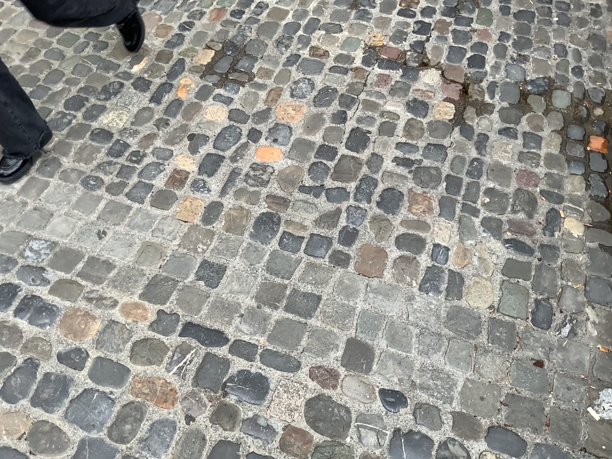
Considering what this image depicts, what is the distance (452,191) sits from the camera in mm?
1814

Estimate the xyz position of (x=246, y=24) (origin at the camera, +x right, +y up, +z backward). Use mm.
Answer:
(-256, 972, -2391)

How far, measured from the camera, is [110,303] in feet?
5.06

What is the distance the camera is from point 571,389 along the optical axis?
56.2 inches

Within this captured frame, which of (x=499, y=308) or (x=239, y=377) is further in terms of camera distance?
(x=499, y=308)

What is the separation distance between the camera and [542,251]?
1.68 m

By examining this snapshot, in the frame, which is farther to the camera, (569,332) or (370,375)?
(569,332)

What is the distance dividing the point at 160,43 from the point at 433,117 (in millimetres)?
1265

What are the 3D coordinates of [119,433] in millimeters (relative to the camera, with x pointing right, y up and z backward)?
(-471, -527, -1319)

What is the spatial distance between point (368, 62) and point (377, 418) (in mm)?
1532

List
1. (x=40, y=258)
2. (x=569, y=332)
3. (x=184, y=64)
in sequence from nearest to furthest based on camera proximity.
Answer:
(x=569, y=332) → (x=40, y=258) → (x=184, y=64)

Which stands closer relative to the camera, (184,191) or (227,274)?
(227,274)

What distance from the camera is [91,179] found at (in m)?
1.84

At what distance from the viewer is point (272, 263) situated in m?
1.64

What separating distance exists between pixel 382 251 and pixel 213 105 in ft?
3.08

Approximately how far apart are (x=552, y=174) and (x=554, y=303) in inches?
21.4

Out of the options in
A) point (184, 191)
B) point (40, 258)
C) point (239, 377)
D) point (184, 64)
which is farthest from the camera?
point (184, 64)

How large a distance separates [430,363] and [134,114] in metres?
1.46

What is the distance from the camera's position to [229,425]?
52.7 inches

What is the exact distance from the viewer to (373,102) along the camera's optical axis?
2.08 metres

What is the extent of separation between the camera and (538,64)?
2.24 metres

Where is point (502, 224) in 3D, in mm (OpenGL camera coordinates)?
(687, 18, -1731)

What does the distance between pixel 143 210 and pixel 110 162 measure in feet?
0.90
